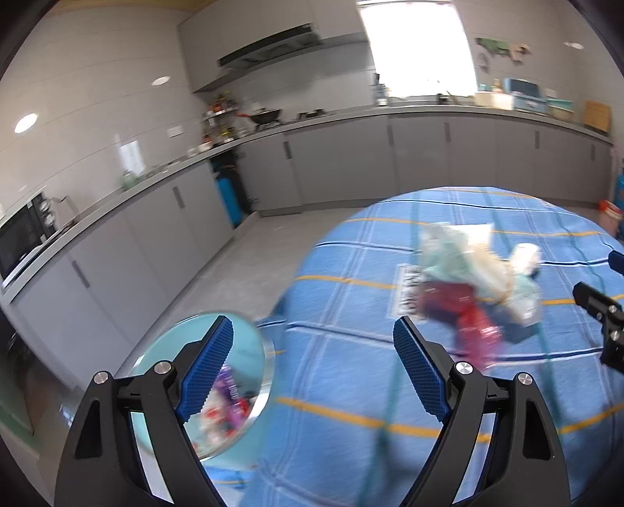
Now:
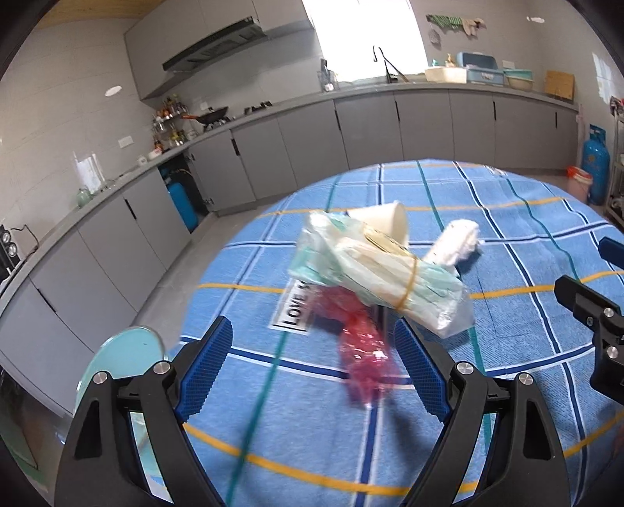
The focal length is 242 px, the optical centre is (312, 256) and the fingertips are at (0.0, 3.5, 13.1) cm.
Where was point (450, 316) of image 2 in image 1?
[531, 311]
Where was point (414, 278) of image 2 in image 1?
[509, 281]
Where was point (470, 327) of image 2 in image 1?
[538, 322]
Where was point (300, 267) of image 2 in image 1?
[429, 267]
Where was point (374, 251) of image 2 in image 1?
[486, 258]
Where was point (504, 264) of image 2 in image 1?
[556, 281]
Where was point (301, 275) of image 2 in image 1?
[433, 272]
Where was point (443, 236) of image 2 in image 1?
[515, 254]
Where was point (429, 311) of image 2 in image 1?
[518, 305]
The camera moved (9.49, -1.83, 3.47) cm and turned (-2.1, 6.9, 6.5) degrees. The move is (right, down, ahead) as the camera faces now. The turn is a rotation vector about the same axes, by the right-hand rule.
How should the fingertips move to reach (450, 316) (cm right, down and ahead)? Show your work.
In image 1: (531, 311)
Lens distortion: too large to triangulate
Depth: about 14.0 cm
Right of the camera: about 9.3 cm
Down from the camera: about 4.1 cm
Offset = (right, down, depth) - fingertips = (9.3, 4.1, 14.0) - (0.0, 3.5, 13.1) = (9.3, 0.6, 0.9) cm
Between the fingers? no
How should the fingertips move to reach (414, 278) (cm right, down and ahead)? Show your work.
In image 1: (509, 281)
Lens distortion: too large to triangulate
Depth: about 15.1 cm
Right of the camera: about 6.8 cm
Down from the camera: about 1.5 cm
Offset = (right, down, depth) - fingertips = (6.8, 1.5, 15.1) - (0.0, 3.5, 13.1) = (6.8, -2.0, 2.0) cm
Between the fingers? no
